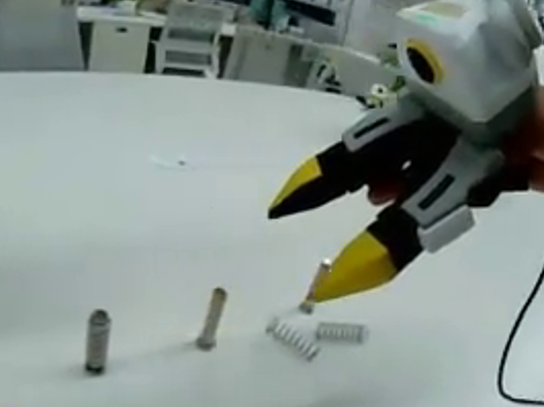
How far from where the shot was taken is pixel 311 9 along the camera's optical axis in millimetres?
6203

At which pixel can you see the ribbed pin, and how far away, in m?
[97,338], 0.262 m

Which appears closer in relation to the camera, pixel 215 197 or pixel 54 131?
pixel 215 197

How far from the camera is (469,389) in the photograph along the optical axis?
0.377 m

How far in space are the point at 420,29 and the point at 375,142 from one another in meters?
0.084

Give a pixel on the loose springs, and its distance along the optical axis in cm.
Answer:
[291, 334], 38.2 cm

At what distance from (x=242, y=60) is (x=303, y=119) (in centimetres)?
222.6

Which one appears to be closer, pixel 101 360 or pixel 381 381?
pixel 101 360

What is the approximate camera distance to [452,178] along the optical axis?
223 millimetres

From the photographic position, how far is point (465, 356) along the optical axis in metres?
0.422

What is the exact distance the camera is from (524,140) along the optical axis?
0.721 feet

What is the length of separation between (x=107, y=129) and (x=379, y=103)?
107.2 cm

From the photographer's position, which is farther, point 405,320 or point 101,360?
point 405,320

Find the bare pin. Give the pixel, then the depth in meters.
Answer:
(211, 318), 0.324 meters

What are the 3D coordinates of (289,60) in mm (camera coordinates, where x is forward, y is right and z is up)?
(3388, 175, 1154)

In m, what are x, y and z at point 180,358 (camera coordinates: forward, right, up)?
(0.321, -0.069, -0.123)

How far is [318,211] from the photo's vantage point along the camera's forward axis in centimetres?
62.9

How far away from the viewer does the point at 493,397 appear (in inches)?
14.72

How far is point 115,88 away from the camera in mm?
961

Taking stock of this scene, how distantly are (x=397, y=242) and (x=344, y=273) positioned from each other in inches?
1.30
